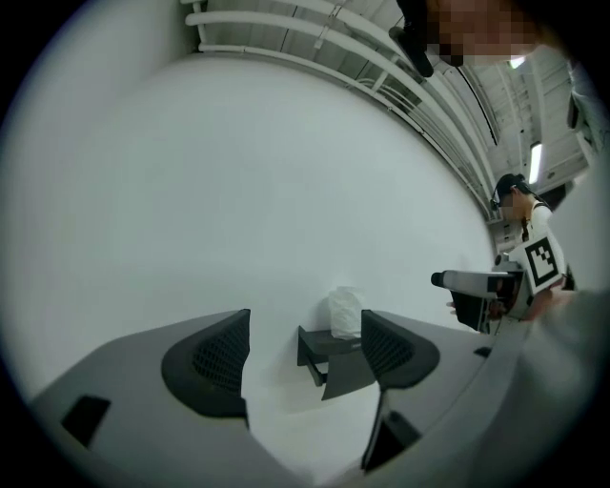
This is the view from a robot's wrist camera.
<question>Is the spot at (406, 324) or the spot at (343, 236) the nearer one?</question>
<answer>The spot at (406, 324)</answer>
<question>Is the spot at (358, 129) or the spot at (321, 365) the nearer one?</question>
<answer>The spot at (321, 365)</answer>
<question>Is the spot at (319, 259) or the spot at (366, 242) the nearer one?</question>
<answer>The spot at (319, 259)</answer>
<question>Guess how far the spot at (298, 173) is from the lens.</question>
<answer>14.3 inches</answer>
